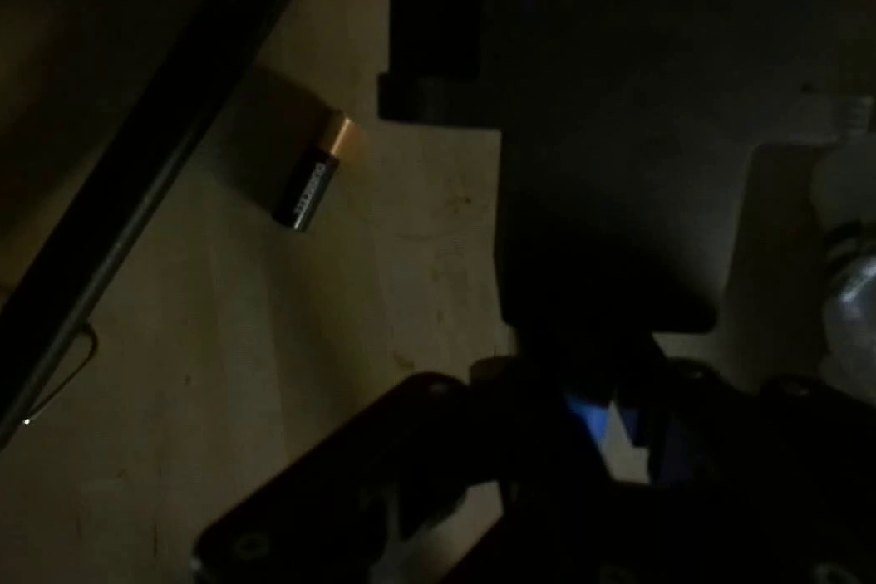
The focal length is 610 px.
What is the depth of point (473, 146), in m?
0.23
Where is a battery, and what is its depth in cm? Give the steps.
Location: (318, 161)
Edges: (287, 226), (341, 112)
Size in pixels = sqrt((341 - 287)^2 + (226 - 112)^2) = 126 px
Actual size ≈ 4.9 cm
Distance from the camera = focal length * actual size / size in pixels = 610 * 4.9 / 126 = 23.7 cm
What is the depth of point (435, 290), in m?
0.23
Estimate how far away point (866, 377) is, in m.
0.19
